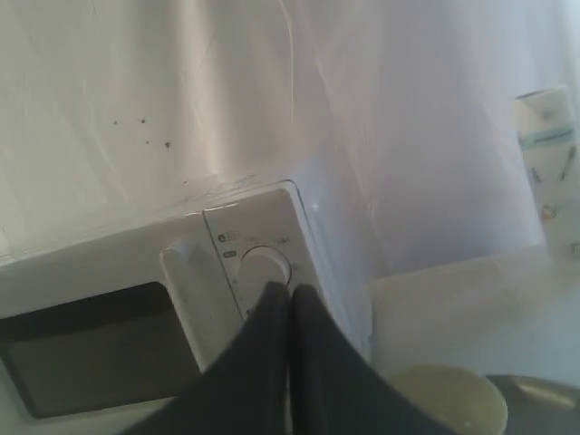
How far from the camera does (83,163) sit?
848 mm

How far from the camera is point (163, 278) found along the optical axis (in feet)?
1.404

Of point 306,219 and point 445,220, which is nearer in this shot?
point 306,219

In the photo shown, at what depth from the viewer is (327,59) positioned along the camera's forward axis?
759mm

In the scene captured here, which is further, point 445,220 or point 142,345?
point 445,220

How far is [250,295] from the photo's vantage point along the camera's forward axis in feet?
1.325

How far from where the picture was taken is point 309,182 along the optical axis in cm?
47.3

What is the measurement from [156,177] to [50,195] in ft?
0.717

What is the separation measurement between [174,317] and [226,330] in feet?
0.185

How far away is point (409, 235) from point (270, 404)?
0.820 metres

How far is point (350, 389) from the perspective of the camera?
7.1 centimetres

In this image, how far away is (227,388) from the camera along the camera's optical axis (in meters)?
0.070

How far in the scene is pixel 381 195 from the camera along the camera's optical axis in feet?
2.722

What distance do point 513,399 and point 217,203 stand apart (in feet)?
1.084

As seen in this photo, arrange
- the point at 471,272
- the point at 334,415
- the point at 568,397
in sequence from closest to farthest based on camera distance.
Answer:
the point at 334,415 < the point at 568,397 < the point at 471,272

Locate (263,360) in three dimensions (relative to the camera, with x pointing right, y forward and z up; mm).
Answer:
(-5, 79, -29)

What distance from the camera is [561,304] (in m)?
0.566

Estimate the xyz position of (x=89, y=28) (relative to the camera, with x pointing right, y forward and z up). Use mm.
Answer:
(-348, 785, 296)

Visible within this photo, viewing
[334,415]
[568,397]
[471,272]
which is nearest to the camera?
[334,415]

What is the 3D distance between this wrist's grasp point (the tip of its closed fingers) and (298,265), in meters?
0.280

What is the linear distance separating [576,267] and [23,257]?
2.256ft

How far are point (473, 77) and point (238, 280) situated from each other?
0.557 m

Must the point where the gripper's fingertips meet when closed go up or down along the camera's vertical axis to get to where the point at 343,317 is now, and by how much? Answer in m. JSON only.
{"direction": "down", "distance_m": 0.090}

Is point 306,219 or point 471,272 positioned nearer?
point 306,219

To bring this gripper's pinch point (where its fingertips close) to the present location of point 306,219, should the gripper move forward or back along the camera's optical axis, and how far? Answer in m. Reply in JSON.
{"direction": "forward", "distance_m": 0.291}

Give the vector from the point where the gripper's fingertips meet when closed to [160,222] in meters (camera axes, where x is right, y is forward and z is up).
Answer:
(-0.118, 0.295, 0.009)

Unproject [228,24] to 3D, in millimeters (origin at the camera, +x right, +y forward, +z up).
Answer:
(-101, 757, 294)
